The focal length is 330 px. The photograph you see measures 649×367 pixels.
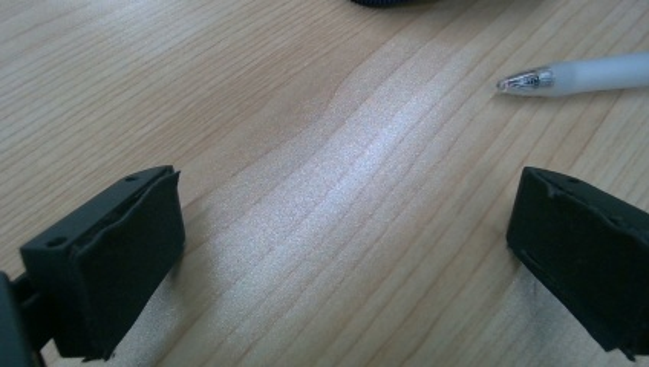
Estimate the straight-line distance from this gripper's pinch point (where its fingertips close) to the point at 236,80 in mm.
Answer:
60

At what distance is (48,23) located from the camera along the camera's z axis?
12.7 cm

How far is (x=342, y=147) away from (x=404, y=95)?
0.03 metres

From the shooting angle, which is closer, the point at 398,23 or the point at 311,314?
the point at 311,314

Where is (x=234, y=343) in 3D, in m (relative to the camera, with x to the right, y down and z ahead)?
(-0.023, 0.041, 0.085)

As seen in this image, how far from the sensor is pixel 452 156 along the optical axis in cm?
10.7

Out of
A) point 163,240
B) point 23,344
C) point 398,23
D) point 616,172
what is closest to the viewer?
point 23,344

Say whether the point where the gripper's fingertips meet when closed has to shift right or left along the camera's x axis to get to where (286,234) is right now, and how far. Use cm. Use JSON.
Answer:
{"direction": "left", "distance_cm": 2.0}

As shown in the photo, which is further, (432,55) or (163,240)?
(432,55)

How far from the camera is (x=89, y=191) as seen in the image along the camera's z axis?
0.330 feet

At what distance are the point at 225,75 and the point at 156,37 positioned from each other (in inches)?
1.32

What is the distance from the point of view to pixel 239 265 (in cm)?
9.3

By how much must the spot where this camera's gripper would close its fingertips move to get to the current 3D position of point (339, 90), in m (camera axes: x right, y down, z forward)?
(-0.005, -0.040, 0.003)

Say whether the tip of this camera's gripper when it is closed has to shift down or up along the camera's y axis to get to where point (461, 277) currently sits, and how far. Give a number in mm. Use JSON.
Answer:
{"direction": "down", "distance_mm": 19}

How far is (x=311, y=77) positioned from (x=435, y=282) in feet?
0.26

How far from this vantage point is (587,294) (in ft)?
0.21

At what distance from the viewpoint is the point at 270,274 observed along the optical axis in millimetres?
92

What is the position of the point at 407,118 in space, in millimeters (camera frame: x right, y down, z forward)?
(28, -22, 113)

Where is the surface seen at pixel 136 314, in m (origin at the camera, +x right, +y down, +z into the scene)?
(-0.039, 0.027, 0.068)

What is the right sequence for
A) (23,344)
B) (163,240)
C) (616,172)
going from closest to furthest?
(23,344)
(163,240)
(616,172)

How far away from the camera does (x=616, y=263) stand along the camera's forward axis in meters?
0.06

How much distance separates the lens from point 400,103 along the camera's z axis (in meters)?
0.12

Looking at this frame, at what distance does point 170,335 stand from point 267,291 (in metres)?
0.03

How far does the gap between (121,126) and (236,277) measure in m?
0.07

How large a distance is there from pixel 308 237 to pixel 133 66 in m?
0.09

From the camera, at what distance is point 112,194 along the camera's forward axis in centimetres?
6.7

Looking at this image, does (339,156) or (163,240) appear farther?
(339,156)
